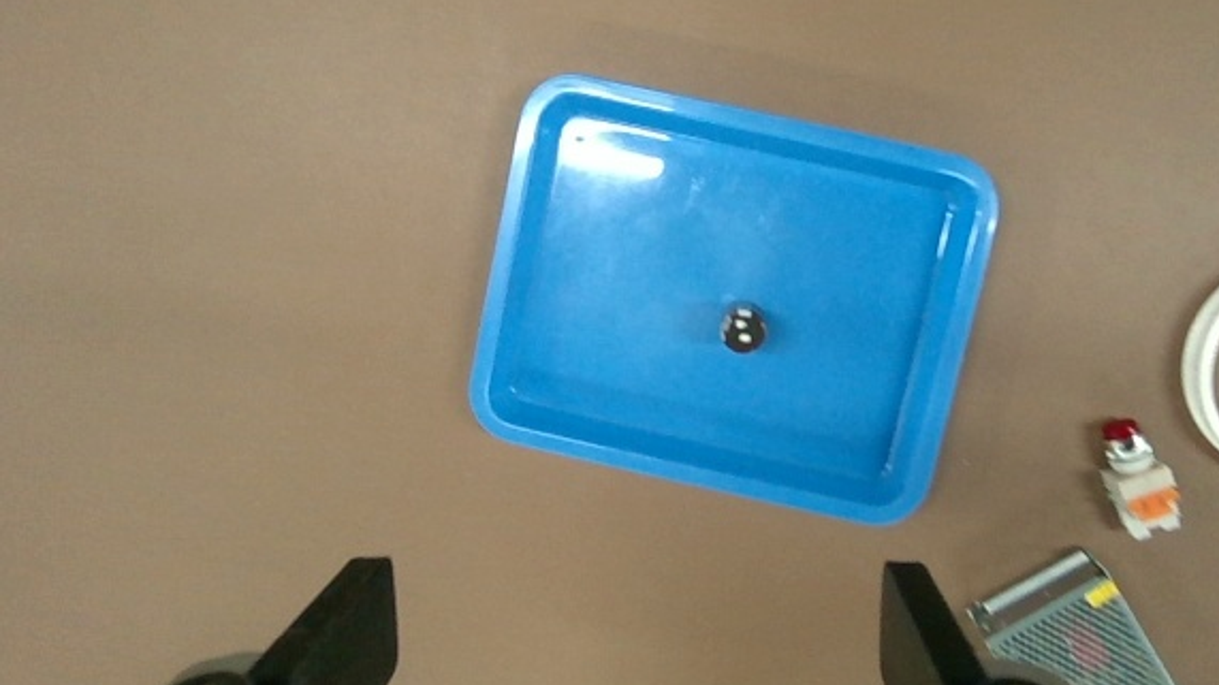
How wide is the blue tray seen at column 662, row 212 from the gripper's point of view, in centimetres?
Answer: around 33.5 cm
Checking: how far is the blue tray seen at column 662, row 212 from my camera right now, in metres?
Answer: around 0.601 m
